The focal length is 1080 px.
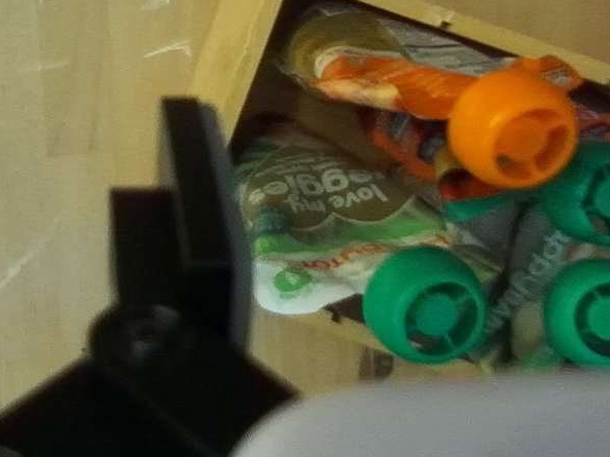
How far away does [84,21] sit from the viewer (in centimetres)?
42.3

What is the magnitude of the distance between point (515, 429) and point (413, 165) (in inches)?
11.78

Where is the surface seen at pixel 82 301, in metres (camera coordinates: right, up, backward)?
(-0.095, -0.032, -0.461)

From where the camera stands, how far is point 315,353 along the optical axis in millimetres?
508

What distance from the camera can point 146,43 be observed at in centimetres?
43.5

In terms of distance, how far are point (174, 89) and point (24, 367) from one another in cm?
13.7

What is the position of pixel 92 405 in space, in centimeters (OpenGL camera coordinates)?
(-2.2, -1.9, -11.3)

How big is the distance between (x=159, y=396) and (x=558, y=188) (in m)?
0.25

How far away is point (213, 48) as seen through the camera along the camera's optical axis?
1.409ft

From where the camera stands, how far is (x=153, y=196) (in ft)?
0.49

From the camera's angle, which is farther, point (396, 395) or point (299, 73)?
point (299, 73)

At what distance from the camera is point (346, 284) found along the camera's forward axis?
1.082 feet

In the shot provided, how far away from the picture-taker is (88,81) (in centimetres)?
43.2

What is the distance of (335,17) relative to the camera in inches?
15.64

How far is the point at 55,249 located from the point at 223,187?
0.32m

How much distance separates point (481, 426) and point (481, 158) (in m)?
0.22

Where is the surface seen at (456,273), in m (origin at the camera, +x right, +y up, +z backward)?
(0.039, -0.012, -0.311)

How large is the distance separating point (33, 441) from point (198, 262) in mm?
28

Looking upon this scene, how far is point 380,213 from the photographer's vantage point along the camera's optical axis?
378 millimetres
